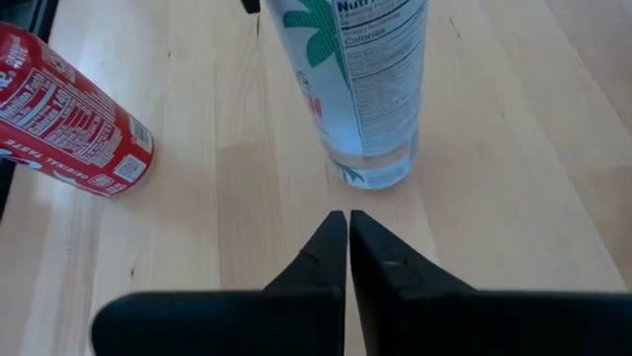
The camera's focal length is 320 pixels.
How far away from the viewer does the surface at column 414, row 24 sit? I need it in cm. 11.3 cm.
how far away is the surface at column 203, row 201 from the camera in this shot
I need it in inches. 9.4 in.
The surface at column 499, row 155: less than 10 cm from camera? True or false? False.
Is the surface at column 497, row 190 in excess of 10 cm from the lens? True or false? True.
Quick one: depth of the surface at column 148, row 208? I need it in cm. 24.3 cm.
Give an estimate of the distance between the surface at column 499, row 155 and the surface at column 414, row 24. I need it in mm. 143 mm.
